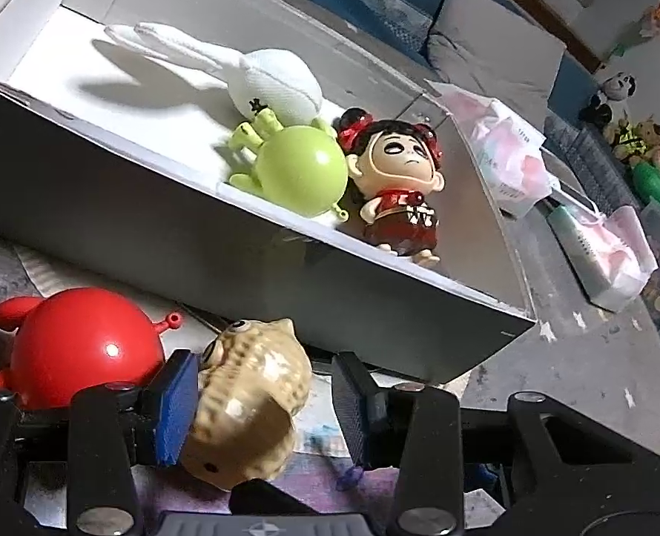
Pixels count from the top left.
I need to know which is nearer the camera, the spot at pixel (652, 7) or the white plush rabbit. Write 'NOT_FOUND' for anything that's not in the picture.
Pretty sure it's the white plush rabbit.
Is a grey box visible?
Yes
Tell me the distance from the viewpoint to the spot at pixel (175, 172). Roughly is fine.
169 millimeters.
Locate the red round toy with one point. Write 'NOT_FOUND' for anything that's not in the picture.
(85, 351)
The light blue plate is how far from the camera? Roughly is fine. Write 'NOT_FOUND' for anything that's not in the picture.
NOT_FOUND
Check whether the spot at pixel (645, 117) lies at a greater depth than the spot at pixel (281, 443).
Yes
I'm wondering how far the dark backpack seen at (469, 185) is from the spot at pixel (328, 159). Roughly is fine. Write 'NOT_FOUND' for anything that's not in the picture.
NOT_FOUND
